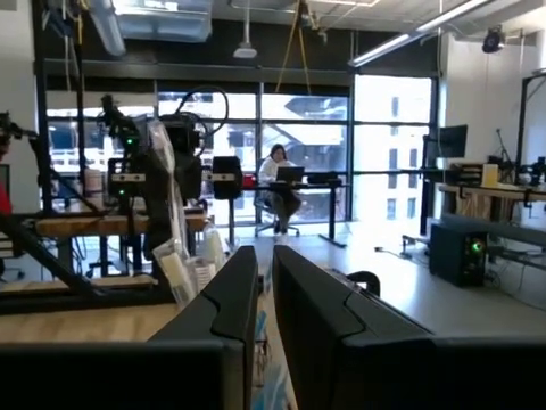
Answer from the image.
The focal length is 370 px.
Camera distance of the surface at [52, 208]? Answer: Roughly 169.3 centimeters.
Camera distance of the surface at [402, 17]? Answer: Roughly 446.2 centimeters.
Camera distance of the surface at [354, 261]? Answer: Roughly 381.1 centimeters.
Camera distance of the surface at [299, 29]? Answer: Roughly 451.2 centimeters.
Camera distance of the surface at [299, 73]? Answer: Roughly 461.0 centimeters.
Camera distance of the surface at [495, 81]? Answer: Roughly 500.6 centimeters.
